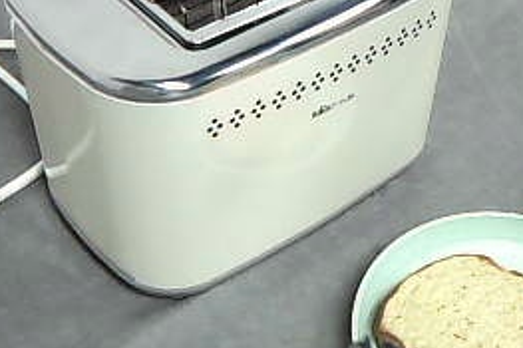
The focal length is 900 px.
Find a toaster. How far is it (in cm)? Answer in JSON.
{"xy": [219, 114], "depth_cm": 45.4}
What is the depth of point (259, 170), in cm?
50.7
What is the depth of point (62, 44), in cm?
44.4
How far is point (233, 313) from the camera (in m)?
0.559
